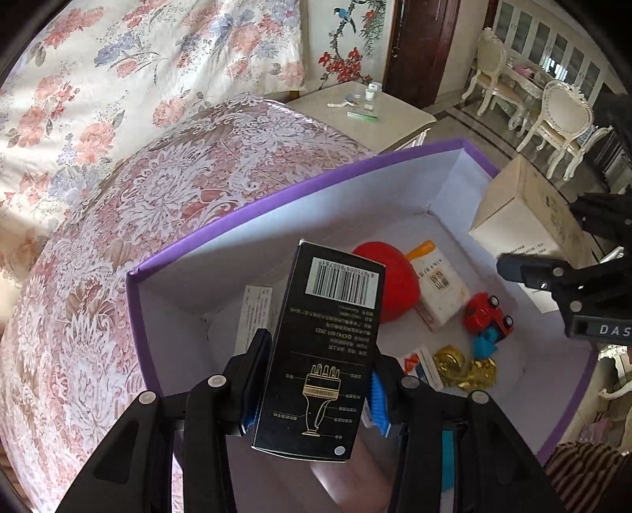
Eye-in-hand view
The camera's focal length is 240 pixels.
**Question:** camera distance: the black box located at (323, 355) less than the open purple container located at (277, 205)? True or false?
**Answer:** true

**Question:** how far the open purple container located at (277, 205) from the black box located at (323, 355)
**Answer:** Straight line: 94 millimeters.

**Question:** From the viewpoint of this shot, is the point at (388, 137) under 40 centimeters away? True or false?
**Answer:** false

